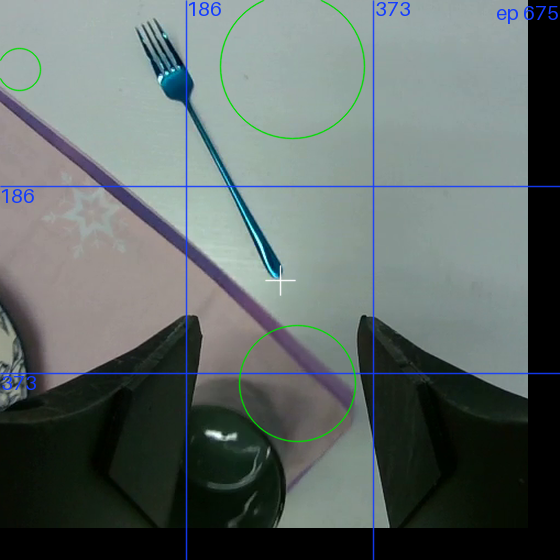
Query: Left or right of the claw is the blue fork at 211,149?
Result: Left
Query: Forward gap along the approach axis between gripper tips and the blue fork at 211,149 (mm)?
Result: Approximately 199 millimetres
